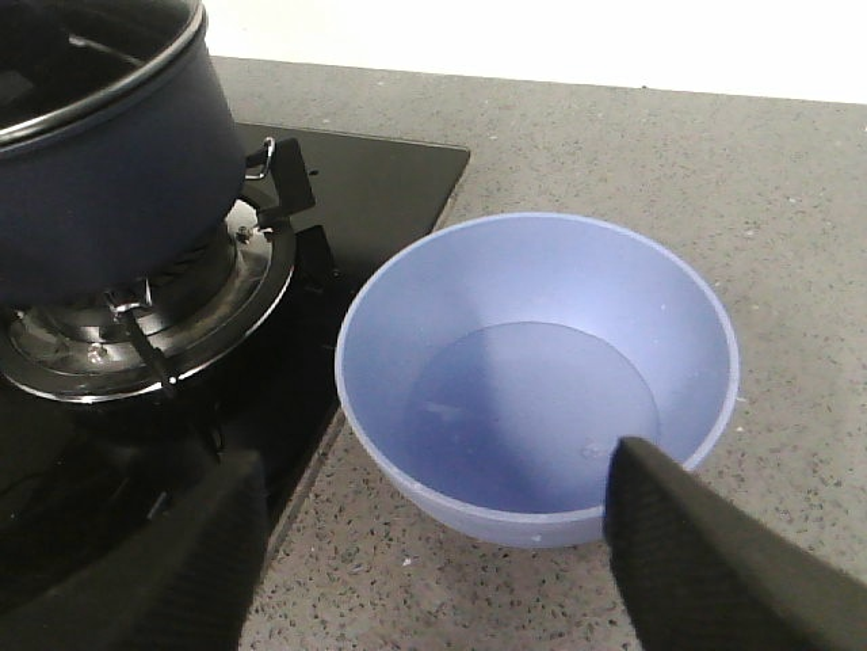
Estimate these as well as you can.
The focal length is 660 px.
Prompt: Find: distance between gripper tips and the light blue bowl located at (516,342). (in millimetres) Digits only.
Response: 213

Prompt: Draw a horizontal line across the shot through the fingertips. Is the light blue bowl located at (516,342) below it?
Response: no

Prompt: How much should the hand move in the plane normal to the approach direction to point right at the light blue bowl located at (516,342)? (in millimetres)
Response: right by 41, then down by 58

